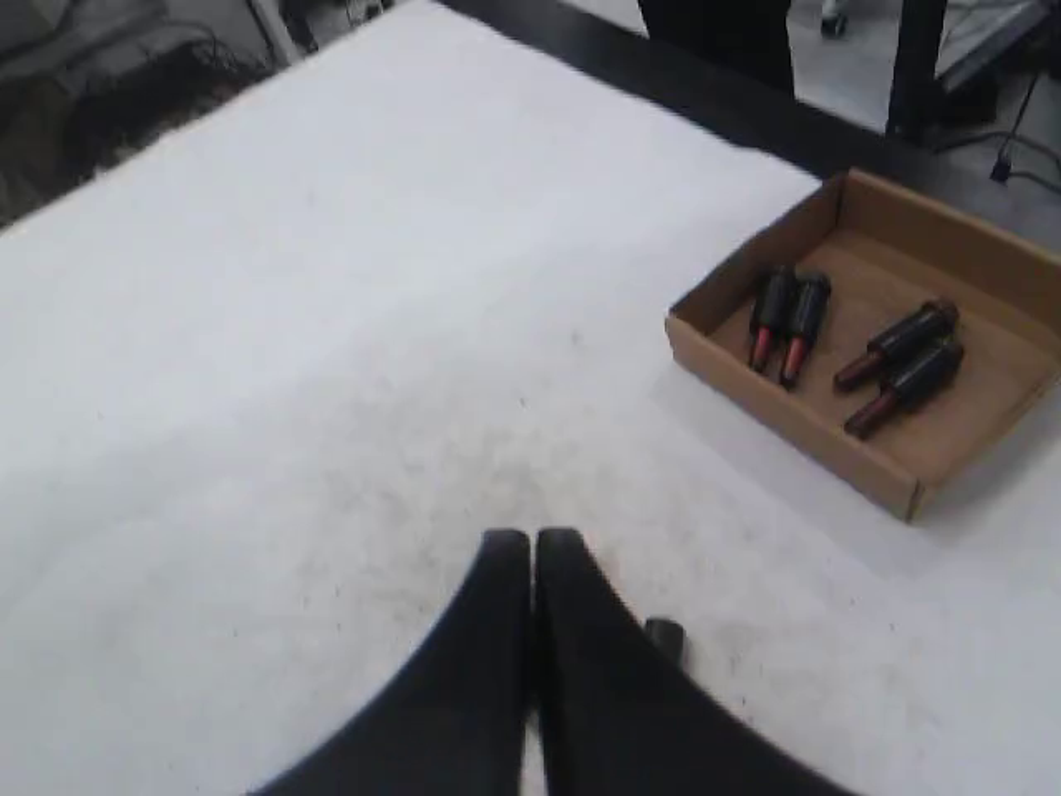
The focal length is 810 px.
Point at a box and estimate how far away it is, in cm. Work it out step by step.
Pixel: (892, 249)
Endpoints: (793, 444), (957, 212)
Size in the image = √((957 - 793)² + (444 - 212)²) = 284 px
Actual size ≈ 15.5 cm
Distance from the camera = focal length × actual size / size in the image = 810 × 15.5 / 284 = 44.2 cm
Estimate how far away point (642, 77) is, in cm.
64.2
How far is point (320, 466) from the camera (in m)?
0.475
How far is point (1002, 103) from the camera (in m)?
1.517
